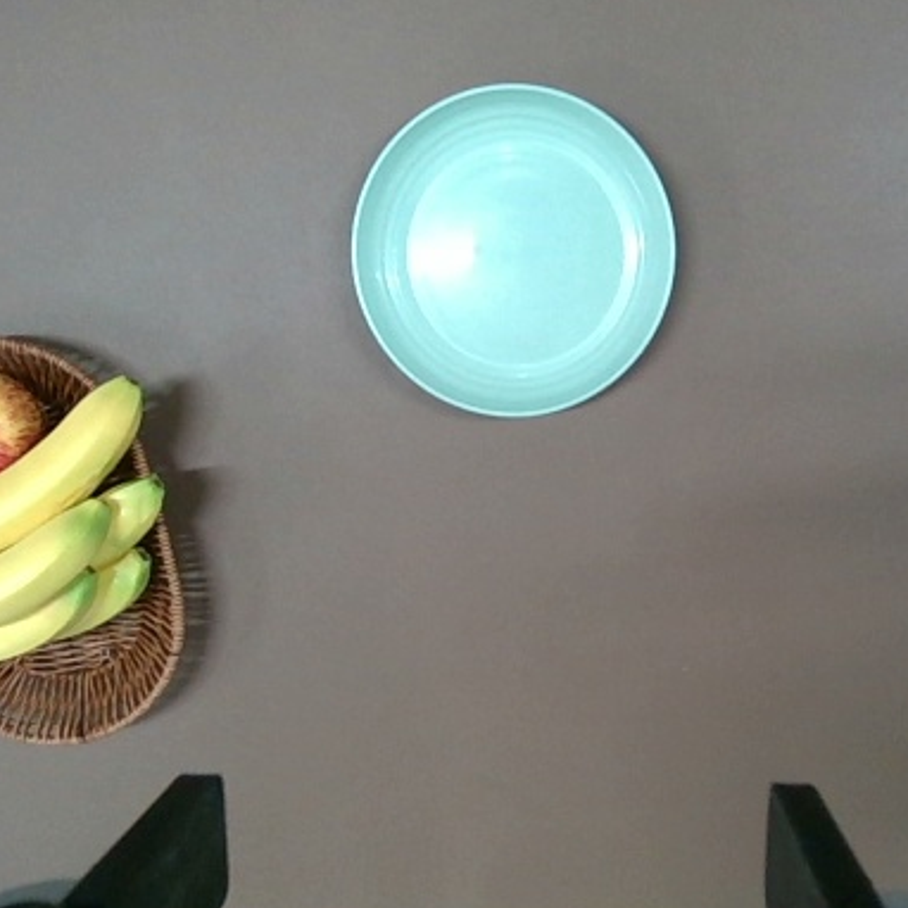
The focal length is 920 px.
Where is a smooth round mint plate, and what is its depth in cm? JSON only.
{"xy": [514, 229], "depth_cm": 57.8}
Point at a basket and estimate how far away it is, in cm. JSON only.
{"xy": [77, 690], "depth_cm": 64.0}
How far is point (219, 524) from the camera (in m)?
0.627
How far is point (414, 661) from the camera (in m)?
0.644
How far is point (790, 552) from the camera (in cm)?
62.2
